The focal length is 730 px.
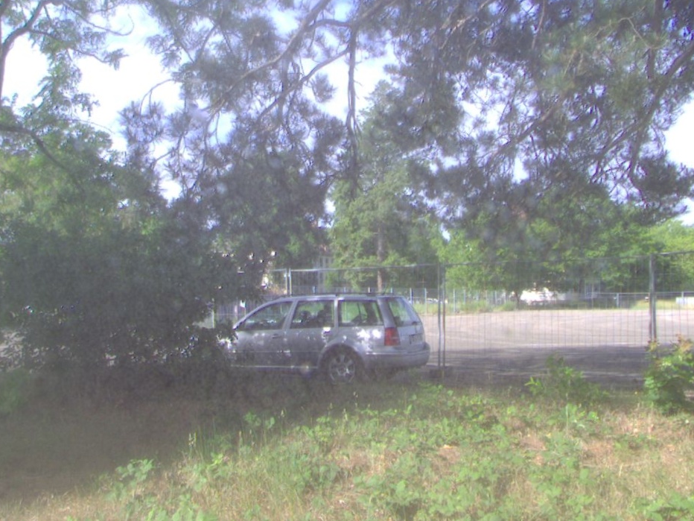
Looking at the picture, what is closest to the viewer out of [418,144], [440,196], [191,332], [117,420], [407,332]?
[117,420]

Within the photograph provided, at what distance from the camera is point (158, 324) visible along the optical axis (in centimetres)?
929

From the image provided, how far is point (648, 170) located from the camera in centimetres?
1166

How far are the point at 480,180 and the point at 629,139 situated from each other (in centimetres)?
222

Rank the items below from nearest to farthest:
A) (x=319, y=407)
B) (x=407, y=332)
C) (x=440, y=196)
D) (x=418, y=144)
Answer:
(x=319, y=407) < (x=407, y=332) < (x=418, y=144) < (x=440, y=196)

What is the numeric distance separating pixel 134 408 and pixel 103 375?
28.0 inches

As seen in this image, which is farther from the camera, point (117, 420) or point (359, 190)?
point (359, 190)

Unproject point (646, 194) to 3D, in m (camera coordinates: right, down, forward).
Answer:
(4.48, -0.95, 11.54)

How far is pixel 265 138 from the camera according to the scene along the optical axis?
29.9 ft

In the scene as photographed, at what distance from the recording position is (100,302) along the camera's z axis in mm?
8446

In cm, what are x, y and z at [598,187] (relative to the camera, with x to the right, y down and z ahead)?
(407, -113, 1244)

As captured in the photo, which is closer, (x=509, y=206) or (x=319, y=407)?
(x=319, y=407)

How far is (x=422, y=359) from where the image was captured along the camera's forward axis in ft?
38.1

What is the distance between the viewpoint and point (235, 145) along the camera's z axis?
31.8 feet

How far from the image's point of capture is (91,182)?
1064 cm

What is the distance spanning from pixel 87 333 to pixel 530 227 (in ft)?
23.4

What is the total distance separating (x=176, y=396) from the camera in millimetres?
9029

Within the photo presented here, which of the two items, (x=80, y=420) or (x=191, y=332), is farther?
(x=191, y=332)

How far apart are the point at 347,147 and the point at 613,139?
4.79 meters

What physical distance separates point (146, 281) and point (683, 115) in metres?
7.29

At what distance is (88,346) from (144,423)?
1669 millimetres

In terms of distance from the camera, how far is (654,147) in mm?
11981

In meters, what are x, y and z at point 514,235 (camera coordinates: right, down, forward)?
(2.71, -0.38, 12.25)
